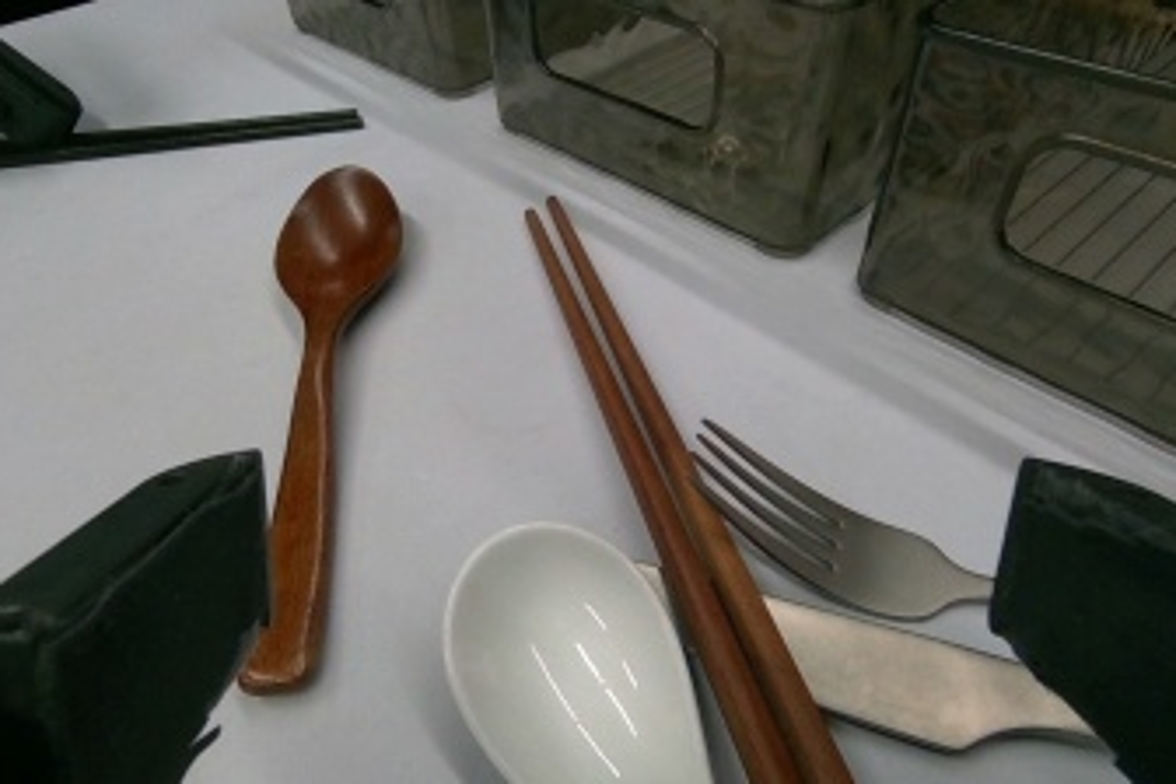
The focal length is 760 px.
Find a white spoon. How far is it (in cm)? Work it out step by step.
Position in the image: (565, 663)
Opposite edges: (465, 717), (683, 666)
Size in pixels = √((683 − 465)² + (717 − 666)²) = 224 px
True size ≈ 4.0 cm
Depth = focal length × true size / size in pixels = 760 × 4.0 / 224 = 13.6 cm
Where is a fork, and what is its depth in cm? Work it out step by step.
Position in the image: (859, 558)
Opposite edges: (705, 472), (944, 604)
Size in pixels = √((944 − 705)² + (604 − 472)²) = 273 px
True size ≈ 5.7 cm
Depth = focal length × true size / size in pixels = 760 × 5.7 / 273 = 15.9 cm
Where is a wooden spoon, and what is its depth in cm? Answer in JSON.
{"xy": [337, 246], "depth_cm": 23.6}
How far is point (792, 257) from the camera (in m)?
0.240
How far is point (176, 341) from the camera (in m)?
0.238
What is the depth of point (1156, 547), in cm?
6.6
